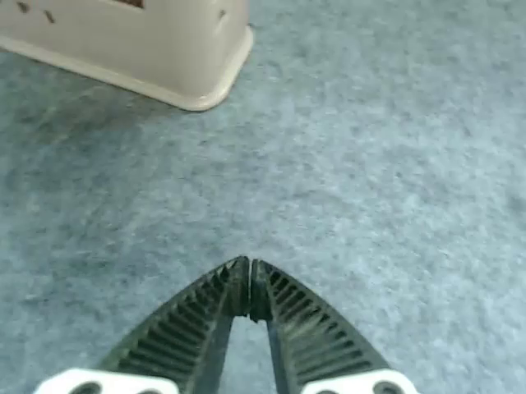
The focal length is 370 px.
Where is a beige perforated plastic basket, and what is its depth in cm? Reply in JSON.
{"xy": [177, 52], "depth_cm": 17.0}
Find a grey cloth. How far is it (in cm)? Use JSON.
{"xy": [358, 163], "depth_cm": 19.4}
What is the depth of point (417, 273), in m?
0.171
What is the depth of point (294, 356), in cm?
8.5
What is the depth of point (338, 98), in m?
0.211
